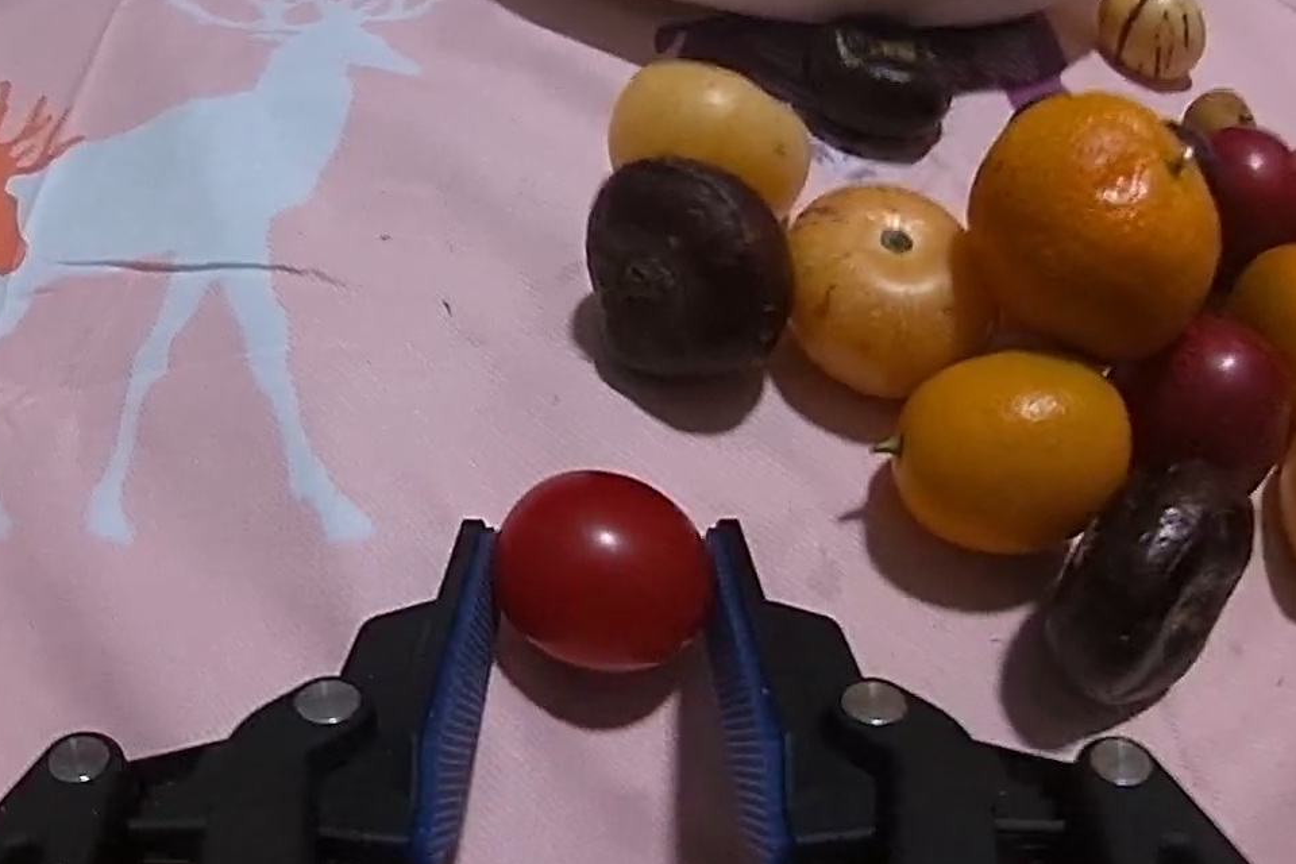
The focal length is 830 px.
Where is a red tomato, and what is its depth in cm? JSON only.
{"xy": [606, 569], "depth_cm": 10.7}
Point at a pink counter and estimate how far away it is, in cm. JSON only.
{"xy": [70, 535], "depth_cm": 13.8}
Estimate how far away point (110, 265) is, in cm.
18.5
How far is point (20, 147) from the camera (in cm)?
21.6
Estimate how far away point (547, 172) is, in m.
0.200
